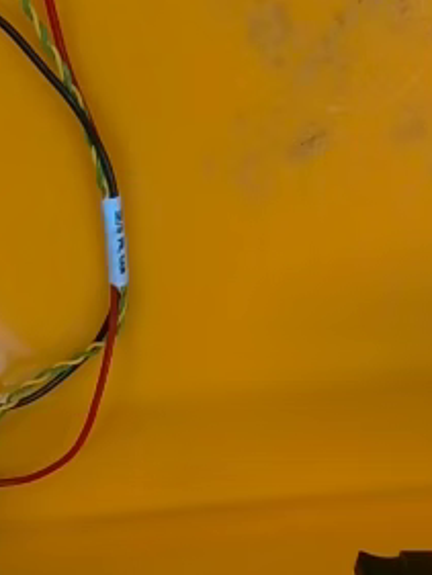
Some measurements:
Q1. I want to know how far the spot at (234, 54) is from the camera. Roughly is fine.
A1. 0.18 m

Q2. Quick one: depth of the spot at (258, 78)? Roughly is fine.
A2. 0.18 m

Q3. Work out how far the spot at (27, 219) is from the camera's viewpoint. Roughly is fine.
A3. 0.20 m

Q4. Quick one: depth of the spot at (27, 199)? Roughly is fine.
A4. 0.19 m

